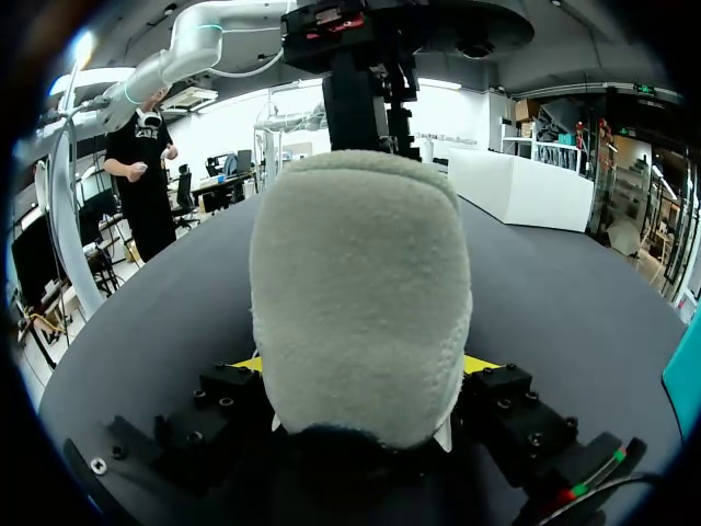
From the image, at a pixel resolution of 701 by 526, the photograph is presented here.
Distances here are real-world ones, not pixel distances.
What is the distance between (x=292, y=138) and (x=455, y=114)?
331.7 cm

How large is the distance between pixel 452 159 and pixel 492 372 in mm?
704

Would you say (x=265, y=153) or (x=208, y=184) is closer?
(x=208, y=184)

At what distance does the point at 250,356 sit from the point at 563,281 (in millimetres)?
348

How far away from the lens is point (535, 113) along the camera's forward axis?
8.819 feet

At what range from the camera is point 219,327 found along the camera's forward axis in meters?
0.163

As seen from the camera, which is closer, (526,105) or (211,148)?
(526,105)

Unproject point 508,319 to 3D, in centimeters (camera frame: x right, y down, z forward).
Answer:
(12.3, 4.3, 16.9)

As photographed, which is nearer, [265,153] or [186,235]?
[186,235]

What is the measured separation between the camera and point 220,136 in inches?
147.37

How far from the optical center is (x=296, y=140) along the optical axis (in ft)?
12.635

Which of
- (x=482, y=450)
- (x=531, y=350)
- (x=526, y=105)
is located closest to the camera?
(x=482, y=450)

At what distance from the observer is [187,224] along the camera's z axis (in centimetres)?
302.9

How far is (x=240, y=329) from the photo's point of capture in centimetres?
16.3

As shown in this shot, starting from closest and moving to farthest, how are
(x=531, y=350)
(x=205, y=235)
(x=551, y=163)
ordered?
(x=531, y=350), (x=205, y=235), (x=551, y=163)

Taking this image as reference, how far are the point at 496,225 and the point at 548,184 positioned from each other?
0.528ft

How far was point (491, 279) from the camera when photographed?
0.225m

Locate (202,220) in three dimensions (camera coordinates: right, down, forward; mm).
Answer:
(-3023, -900, 3366)

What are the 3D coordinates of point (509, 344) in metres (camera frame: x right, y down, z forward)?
(0.109, 0.057, 0.145)

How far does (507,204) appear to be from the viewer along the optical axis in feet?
1.246

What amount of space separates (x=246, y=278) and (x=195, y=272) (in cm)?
9.5

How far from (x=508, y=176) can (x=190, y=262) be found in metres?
0.571

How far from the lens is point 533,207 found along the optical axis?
0.375m
